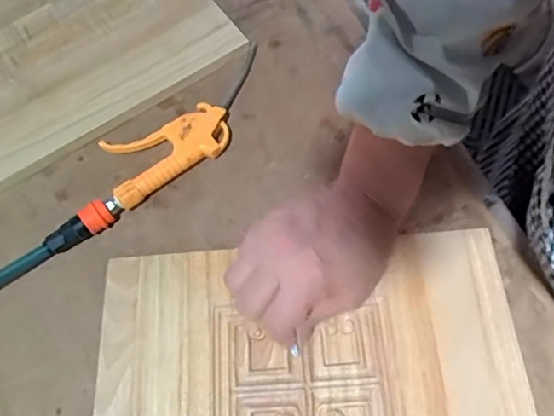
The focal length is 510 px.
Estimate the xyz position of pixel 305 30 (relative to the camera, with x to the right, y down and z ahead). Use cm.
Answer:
(3.1, -19.3, 55.3)

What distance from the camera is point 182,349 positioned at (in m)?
0.405

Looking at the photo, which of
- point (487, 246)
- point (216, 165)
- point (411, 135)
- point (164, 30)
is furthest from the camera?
point (164, 30)

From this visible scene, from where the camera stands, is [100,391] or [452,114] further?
[100,391]

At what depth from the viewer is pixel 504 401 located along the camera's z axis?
36.8 cm

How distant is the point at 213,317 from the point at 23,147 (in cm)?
25.9

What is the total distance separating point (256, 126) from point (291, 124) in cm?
3.4

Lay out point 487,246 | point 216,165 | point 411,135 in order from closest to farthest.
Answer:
point 411,135, point 487,246, point 216,165

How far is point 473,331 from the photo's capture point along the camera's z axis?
1.280 feet

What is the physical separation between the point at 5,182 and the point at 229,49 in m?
0.256

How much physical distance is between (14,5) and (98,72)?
154 millimetres

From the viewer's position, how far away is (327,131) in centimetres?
49.7

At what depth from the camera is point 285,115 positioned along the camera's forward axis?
510 millimetres

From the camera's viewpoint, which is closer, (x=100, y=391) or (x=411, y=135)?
(x=411, y=135)

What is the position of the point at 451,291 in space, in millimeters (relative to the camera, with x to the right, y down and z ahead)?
(138, 67, 402)

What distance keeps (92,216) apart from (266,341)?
193 millimetres

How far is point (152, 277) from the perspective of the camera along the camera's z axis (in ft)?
1.414

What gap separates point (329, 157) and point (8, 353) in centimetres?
33.3

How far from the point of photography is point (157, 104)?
52.0 centimetres

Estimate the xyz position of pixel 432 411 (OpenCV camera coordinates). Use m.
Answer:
(0.113, 0.148, 0.370)

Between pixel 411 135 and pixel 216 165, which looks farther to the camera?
pixel 216 165

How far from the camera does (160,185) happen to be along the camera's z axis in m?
0.474

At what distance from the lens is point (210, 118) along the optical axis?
19.49 inches
